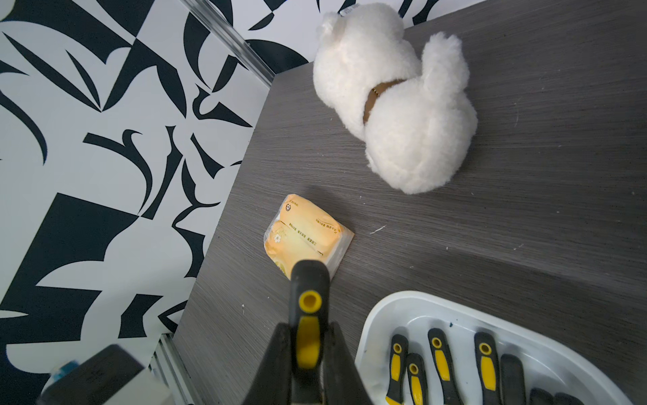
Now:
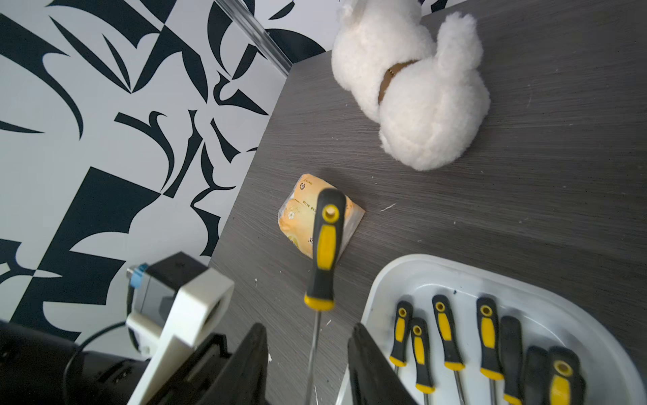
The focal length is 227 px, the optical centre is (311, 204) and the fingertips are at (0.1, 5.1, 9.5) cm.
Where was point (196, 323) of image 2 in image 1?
out of view
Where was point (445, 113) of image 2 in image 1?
[434, 139]
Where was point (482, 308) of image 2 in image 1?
[481, 346]
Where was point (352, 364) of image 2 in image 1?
out of view
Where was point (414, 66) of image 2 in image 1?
[399, 87]
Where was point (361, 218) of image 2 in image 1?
[350, 241]
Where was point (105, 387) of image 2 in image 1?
out of view
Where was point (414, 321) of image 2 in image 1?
[410, 358]
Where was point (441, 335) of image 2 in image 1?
[439, 374]
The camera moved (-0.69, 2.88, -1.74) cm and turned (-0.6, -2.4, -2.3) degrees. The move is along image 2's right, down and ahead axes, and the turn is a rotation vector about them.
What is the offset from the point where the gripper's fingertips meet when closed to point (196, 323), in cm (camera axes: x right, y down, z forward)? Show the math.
Same point in image 1: out of view, so can't triangulate
Estimated depth ≈ 12.5 cm
Right of the camera ≈ -6.3 cm
Down from the camera ≈ 6.1 cm
From the fingertips = (right, down, depth) - fingertips = (-6.3, 6.1, 12.5) - (0.1, 5.1, 9.5) = (-6.4, 1.0, 3.0) cm
Between the fingers? no
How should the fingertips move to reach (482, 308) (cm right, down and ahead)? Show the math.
Same point in image 1: (481, 346)
Lens distortion: small
Without the rotation = (481, 346) rotated by (0.6, 2.4, 2.3) degrees = (489, 354)
Disparity in y = 354 - 308 = 46 px
Pixels from centre = 354 - 204 = 150 px
Depth = (focal length · move down - pixels from centre · move ahead) / disparity = (227 · 2.88 - 150 · (-1.74)) / 46 = (653.76 - (-261)) / 46 = 914.76 / 46 = 19.9 cm
Right of the camera ≈ 15.1 cm
Down from the camera ≈ 8.6 cm
From the fingertips = (right, down, depth) - fingertips = (15.1, 8.6, 19.9) - (0.1, 5.1, 9.5) = (15.0, 3.5, 10.4) cm
Between the fingers? no
